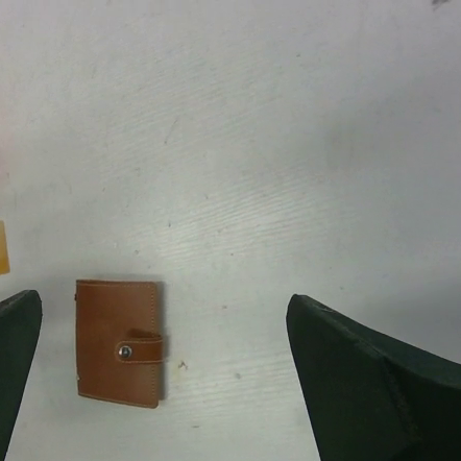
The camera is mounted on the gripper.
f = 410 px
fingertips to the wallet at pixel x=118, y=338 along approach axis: 8 centimetres.
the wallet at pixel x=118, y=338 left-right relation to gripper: Left.
